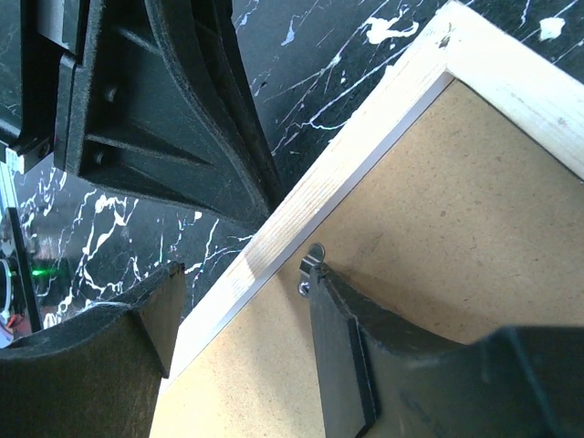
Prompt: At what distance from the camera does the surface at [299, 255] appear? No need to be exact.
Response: 6 in from the camera.

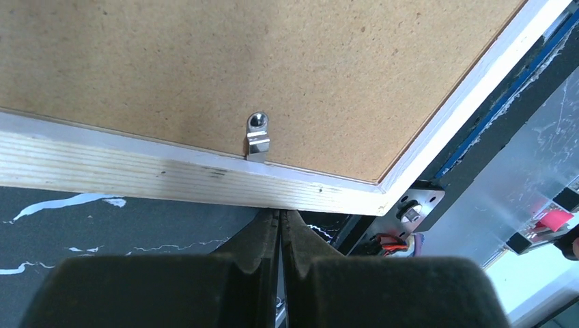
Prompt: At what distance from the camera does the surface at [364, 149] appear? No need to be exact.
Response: 5 in from the camera.

